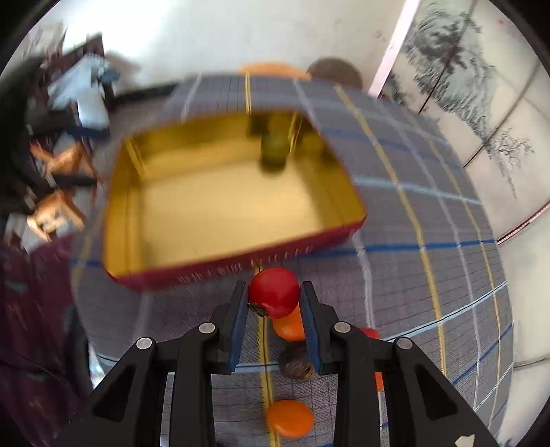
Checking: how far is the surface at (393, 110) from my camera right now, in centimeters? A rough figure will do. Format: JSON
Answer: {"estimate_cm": 41}
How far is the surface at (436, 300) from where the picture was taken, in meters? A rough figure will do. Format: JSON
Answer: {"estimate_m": 0.20}
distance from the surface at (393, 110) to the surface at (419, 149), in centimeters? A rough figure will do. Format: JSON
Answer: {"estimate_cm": 15}
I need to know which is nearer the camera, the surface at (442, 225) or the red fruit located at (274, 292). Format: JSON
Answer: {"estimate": "red fruit located at (274, 292)"}
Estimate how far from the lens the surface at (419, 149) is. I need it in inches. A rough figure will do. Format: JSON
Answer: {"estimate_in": 14}
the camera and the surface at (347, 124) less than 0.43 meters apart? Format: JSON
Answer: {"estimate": true}
